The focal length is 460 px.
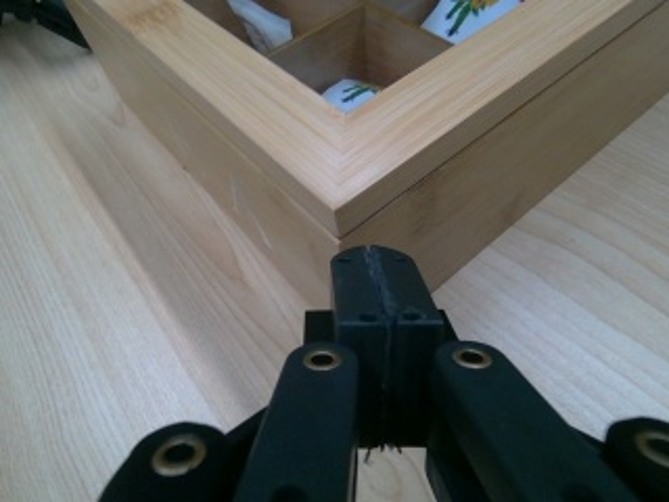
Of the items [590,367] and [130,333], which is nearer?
[590,367]

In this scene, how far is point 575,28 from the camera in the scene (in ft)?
0.43

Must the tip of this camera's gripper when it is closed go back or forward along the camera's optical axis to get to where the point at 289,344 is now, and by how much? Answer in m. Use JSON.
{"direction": "forward", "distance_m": 0.068}

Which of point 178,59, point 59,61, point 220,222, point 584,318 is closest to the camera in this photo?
point 178,59

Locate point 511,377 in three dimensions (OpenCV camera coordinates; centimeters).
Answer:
(2.5, 1.8, 6.5)

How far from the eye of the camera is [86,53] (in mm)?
321

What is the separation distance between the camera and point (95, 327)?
195mm

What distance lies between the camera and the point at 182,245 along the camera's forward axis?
21.4cm

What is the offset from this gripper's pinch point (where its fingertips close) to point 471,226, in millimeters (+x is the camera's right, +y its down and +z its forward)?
(43, -15, 55)

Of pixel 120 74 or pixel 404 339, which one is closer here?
pixel 404 339

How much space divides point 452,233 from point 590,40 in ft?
0.23

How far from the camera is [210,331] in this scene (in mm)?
188

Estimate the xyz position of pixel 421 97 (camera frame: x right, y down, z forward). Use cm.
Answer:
(2.3, -4.1, 12.1)

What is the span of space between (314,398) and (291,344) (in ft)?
0.40

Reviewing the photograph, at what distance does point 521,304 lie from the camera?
0.586ft

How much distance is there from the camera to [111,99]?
286 mm

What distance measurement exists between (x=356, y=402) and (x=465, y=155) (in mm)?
89

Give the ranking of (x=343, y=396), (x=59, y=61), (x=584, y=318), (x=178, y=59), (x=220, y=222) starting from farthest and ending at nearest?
(x=59, y=61)
(x=220, y=222)
(x=584, y=318)
(x=178, y=59)
(x=343, y=396)

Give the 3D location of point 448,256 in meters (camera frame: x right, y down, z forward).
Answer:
(0.042, 0.002, 0.170)

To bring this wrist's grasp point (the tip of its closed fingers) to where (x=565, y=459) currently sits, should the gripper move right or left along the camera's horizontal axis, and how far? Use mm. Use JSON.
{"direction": "right", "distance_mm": 18}

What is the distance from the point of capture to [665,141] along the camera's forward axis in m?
0.22

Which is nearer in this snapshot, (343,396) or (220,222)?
(343,396)

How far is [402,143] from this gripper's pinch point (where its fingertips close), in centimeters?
3.4

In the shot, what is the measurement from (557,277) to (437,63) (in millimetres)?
103

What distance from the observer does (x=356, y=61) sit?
185 mm

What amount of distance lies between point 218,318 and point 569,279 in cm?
14.4
